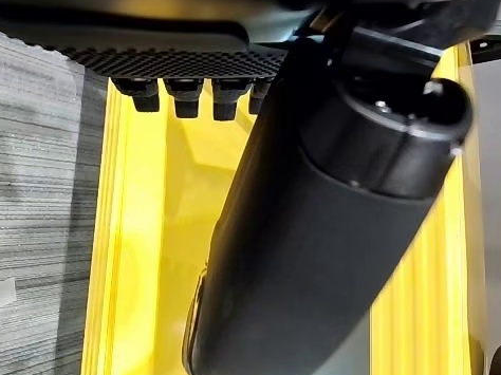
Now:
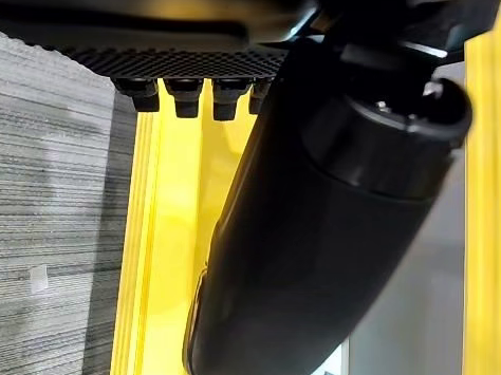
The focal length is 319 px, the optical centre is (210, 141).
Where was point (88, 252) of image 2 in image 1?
[56, 264]
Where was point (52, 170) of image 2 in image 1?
[18, 184]
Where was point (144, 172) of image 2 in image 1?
[111, 184]
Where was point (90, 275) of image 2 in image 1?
[59, 286]
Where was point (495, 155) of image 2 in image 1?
hidden
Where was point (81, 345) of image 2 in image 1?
[51, 355]
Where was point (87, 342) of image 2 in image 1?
[57, 352]
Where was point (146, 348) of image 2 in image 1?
[115, 351]
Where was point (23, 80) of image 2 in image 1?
out of view
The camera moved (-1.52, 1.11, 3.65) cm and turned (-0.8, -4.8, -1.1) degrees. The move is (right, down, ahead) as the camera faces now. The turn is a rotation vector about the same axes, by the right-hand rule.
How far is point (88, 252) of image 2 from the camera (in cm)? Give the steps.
In image 1: (56, 264)
Lens distortion: small
With the camera's turn undone = (56, 264) rotated by (0.8, 4.8, 1.1) degrees = (86, 252)
Shift in x = 86 - 88 = -2 px, too small to triangulate
Depth by eye ≈ 57.3 cm
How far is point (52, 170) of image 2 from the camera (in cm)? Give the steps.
In image 1: (18, 184)
Lens distortion: small
With the camera's turn undone = (18, 184) rotated by (0.8, 4.8, 1.1) degrees = (52, 174)
Shift in y = 174 - 170 = 4 px, too small to triangulate
Depth by eye ≈ 54.3 cm
